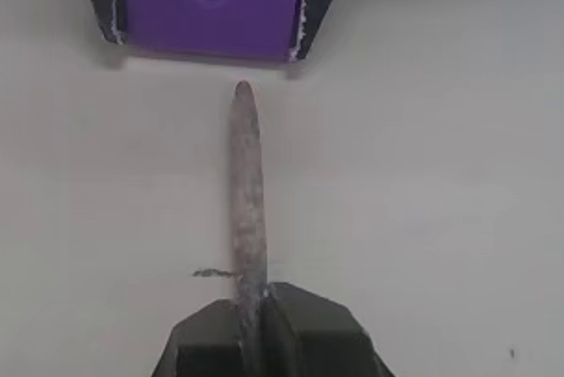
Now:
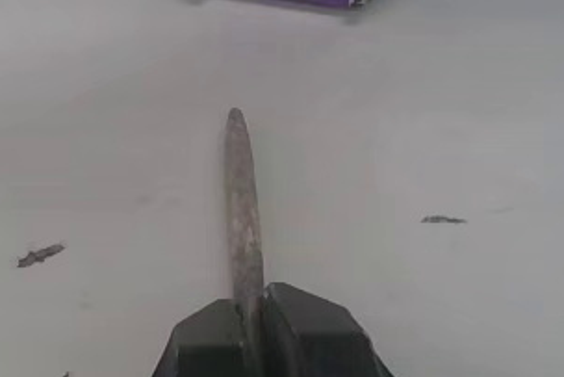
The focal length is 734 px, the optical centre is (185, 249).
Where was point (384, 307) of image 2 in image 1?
out of view
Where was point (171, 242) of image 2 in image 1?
[67, 332]
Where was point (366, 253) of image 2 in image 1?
hidden
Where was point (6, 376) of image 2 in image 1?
out of view
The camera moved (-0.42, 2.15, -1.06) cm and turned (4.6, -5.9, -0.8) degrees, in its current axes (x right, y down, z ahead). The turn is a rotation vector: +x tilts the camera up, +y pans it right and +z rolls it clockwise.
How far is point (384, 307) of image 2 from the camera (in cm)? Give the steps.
Same point in image 1: out of view, so can't triangulate
Estimated depth ≈ 10.6 cm
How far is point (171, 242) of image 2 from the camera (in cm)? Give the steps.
Same point in image 1: (67, 332)
Lens distortion: small
Corrected for the turn = (67, 332) rotated by (-4.6, 5.9, 0.8) degrees = (141, 390)
Disparity in y = 390 - 242 = 148 px
Pixels from centre = 390 - 249 = 141 px
Depth = (focal length × move down - pixels from centre × move ahead) / disparity = (734 × 2.15 - 141 × (-1.06)) / 148 = (1578.1 - (-149.46)) / 148 = 1727.56 / 148 = 11.7 cm
